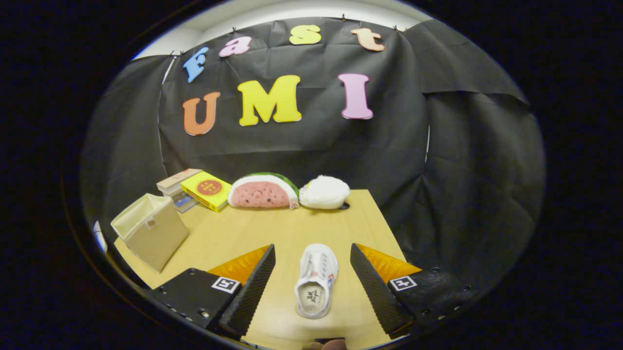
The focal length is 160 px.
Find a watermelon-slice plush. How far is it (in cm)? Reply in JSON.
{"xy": [263, 191], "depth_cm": 57.4}
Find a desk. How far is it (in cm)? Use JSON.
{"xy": [272, 233], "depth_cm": 45.8}
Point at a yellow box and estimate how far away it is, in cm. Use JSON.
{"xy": [206, 190], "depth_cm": 58.3}
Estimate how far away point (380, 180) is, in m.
0.880
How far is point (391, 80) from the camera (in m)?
0.653
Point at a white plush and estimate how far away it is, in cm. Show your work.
Location: (324, 192)
Edge pixels: (299, 191), (350, 193)
Size in the image = √((350 - 299)² + (193 - 191)²) = 51 px
Physical size ≈ 19.3 cm
Depth = focal length · physical size / size in the image = 160 · 19.3 / 51 = 60.5 cm
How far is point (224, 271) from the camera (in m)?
0.079
